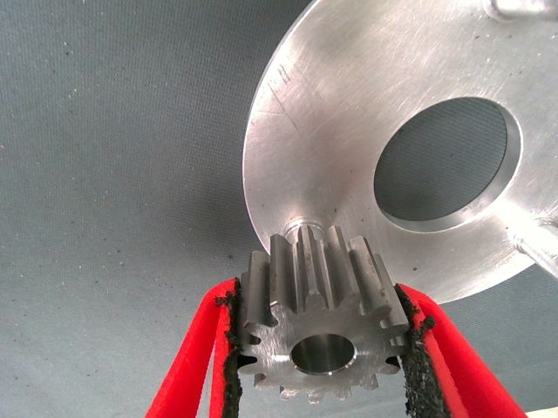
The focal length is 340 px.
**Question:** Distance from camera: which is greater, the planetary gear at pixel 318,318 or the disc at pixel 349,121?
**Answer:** The disc sits farther back.

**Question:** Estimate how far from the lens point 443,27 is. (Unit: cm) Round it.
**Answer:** Point 443,27 sits about 9 cm away.

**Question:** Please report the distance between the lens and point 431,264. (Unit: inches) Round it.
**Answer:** Roughly 5 in from the viewpoint.

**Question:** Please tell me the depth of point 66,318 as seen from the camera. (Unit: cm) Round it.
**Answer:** 15 cm, roughly.

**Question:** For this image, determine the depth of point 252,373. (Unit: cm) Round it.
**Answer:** Point 252,373 sits about 8 cm away.

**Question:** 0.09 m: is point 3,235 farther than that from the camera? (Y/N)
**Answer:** Y

